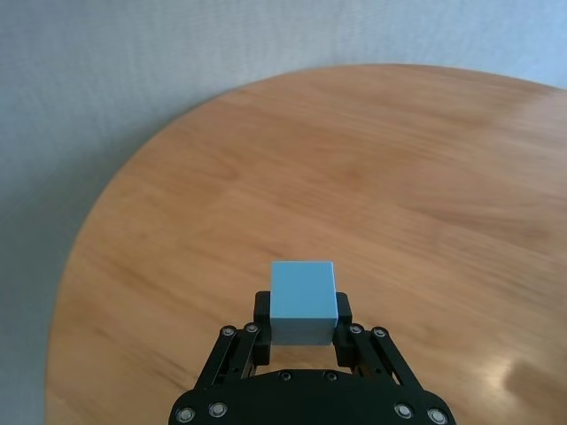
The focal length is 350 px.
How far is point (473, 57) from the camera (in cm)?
67.4
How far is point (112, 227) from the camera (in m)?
0.263
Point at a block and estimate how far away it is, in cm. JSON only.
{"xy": [304, 314], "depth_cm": 14.4}
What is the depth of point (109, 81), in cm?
34.7
